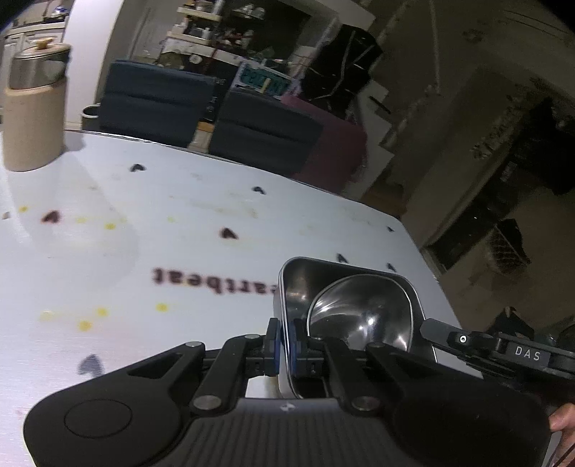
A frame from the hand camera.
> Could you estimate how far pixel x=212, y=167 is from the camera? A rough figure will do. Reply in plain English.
22 inches or so.
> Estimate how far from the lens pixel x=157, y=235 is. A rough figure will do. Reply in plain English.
I'd estimate 14 inches.
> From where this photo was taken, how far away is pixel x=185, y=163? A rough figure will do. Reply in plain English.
That's 20 inches.
